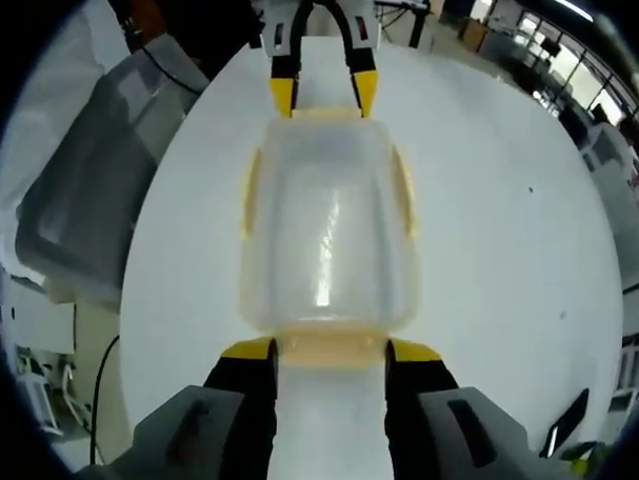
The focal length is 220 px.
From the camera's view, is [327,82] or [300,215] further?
[327,82]

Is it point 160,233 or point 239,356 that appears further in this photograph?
point 160,233

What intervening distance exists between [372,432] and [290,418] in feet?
0.248

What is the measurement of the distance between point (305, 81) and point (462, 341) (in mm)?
426

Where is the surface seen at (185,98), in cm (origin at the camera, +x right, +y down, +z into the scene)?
(-28.0, -29.3, 33.1)

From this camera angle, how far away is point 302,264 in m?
0.191

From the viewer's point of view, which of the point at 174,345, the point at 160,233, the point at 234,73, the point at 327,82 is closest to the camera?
the point at 174,345

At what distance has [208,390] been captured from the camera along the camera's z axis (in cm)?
5.4

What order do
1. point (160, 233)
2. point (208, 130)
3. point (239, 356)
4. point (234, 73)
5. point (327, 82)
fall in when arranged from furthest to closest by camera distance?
point (234, 73) > point (327, 82) > point (208, 130) > point (160, 233) > point (239, 356)

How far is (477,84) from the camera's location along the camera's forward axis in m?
0.357

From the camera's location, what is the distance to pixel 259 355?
0.084 metres

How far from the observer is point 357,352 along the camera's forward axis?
11.4 centimetres

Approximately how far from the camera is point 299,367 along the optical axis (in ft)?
0.549

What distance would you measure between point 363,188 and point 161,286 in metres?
0.236

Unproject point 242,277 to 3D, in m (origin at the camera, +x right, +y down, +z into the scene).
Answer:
(-0.071, 0.034, 0.196)

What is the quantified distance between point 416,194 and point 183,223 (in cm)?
25.9

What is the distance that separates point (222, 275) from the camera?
19.6 cm

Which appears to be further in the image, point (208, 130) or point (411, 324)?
point (208, 130)

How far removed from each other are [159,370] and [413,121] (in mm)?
447

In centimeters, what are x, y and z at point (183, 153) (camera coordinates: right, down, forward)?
(-19.2, -12.2, 25.6)

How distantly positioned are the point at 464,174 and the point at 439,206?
78 mm

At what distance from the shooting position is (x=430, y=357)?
78mm

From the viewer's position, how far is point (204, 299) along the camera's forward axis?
0.187 m
